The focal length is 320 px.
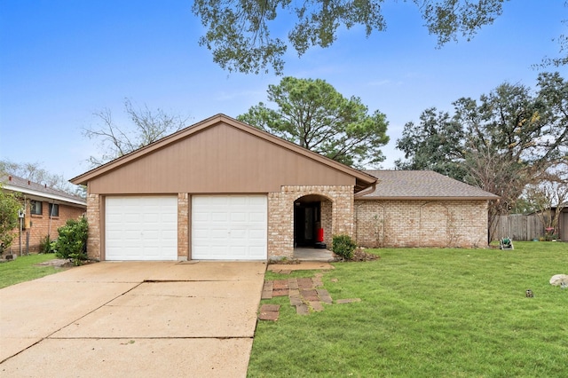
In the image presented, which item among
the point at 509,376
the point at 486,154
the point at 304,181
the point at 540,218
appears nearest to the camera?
the point at 509,376

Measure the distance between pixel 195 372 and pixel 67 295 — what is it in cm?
469

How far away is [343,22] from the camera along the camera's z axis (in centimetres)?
504

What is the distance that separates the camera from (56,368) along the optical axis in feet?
11.2

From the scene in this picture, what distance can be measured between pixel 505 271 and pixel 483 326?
4980 mm

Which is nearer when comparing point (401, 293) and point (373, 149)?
point (401, 293)

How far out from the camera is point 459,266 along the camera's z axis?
29.3 ft

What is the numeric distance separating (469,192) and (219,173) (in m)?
11.6

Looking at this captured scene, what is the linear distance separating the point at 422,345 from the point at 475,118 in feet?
95.3

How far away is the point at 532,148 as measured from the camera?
85.1ft

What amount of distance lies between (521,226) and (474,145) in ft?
25.3

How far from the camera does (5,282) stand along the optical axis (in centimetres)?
758

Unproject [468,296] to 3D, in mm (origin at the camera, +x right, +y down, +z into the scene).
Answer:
(3378, 1978, 5820)

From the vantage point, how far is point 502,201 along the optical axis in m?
18.6

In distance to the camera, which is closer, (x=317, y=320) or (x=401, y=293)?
(x=317, y=320)

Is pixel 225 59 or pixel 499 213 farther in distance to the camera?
pixel 499 213

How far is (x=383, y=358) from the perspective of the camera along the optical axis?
3.48 m

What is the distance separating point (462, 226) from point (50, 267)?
16.1 m

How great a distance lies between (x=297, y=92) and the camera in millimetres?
21422

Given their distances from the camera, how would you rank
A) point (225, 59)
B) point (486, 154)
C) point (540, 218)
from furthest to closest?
point (486, 154) > point (540, 218) > point (225, 59)

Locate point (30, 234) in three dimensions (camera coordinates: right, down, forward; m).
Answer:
(-11.81, 2.13, 14.79)

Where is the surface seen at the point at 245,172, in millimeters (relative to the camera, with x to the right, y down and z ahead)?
(-1260, -536, 10359)

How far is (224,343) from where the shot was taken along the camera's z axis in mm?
3990
